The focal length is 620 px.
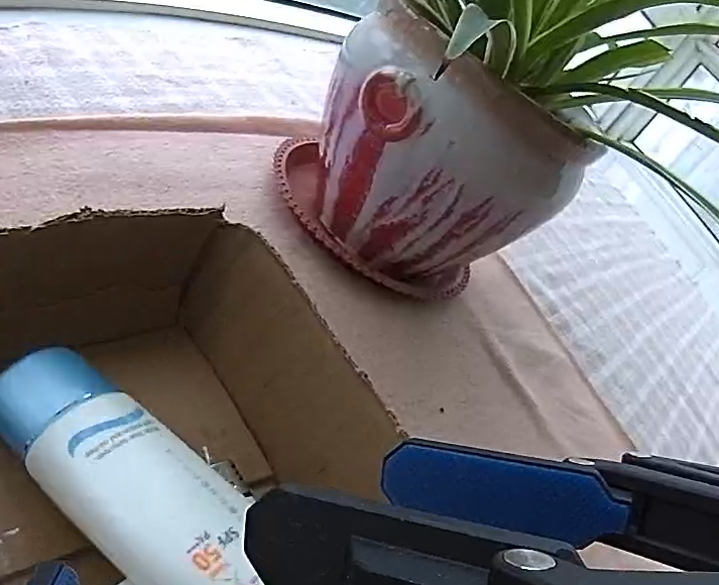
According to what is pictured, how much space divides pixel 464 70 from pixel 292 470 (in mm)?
201

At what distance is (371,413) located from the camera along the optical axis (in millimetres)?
213

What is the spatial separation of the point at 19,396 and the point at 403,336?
0.232 metres

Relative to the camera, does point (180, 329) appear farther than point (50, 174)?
No

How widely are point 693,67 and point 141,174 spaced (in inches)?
60.67

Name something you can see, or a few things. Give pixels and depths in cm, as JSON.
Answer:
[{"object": "white sunscreen bottle", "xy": [145, 500], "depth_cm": 15.9}, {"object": "cardboard box", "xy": [44, 288], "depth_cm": 19.7}, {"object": "potted plant", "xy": [438, 167], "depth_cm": 31.0}]

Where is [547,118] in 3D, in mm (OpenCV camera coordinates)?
(96, -89, 295)

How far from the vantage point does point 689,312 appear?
848mm

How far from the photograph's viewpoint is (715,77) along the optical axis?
1.383m

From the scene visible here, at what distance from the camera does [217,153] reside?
0.388m

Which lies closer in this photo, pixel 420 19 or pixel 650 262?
pixel 420 19

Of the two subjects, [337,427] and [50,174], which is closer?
[337,427]

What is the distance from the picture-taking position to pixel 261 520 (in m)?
0.097

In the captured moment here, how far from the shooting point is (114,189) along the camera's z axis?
1.022 feet

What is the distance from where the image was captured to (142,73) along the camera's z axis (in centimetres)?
42.6

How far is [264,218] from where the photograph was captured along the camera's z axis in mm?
365

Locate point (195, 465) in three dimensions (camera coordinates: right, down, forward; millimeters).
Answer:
(-49, 52, 177)

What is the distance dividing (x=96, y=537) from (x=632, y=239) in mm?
895
